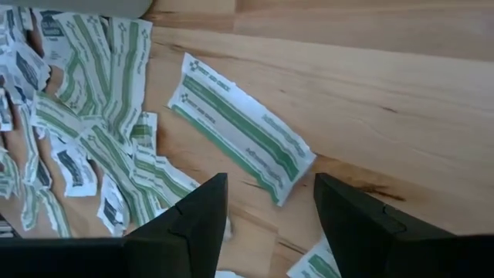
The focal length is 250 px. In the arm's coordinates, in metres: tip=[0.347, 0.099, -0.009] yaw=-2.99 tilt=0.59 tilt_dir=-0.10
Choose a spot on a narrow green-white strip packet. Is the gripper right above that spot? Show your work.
Narrow green-white strip packet: at (249, 133)
Spot straight below the gripper: (277, 179)
Error right in the picture ≈ -0.014 m
Error up in the picture ≈ 0.018 m
Picture right, in the arm's axes = (cos(yaw), sin(yaw)) = (cos(-2.99), sin(-2.99)) = (-0.989, -0.151)
Picture up, in the arm's axes = (-sin(yaw), cos(yaw)) = (0.151, -0.989)
Move = error right · picture right + error up · picture up = -0.014 · (-0.989, -0.151) + 0.018 · (0.151, -0.989) = (0.017, -0.016) m
Target = tip + move = (0.347, 0.099) + (0.017, -0.016) = (0.364, 0.083) m
Distance to move = √(0.017² + (-0.016)²) = 0.023 m
Lined up (within 0.02 m)? 0.023 ≥ 0.02, so no
